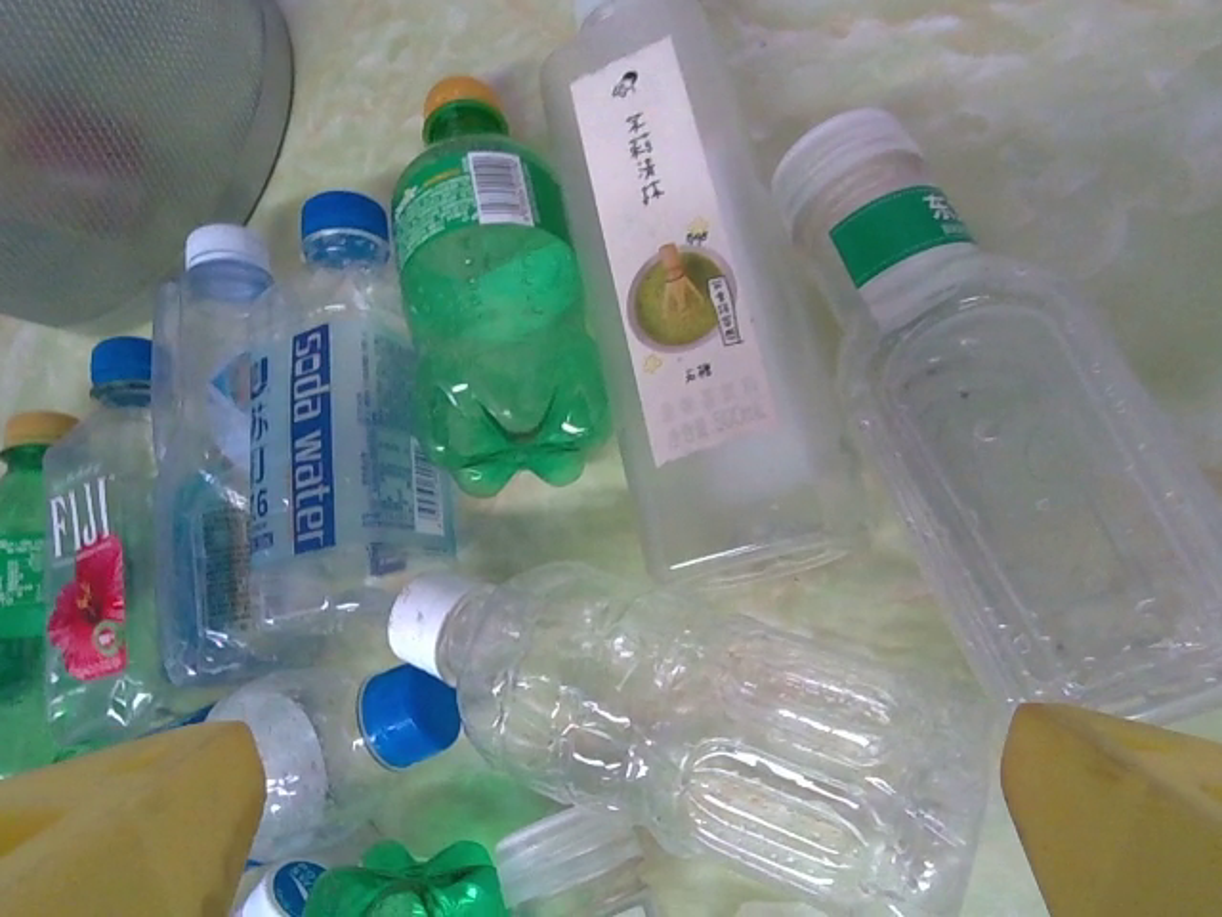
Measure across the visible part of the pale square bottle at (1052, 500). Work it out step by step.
Actual size ≈ 16.0 cm
Endpoints: (858, 111), (1161, 717)
Size in the image = √((1161 - 858)² + (717 - 111)²) = 678 px
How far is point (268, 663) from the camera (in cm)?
24.9
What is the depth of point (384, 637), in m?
0.272
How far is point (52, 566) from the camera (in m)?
0.283
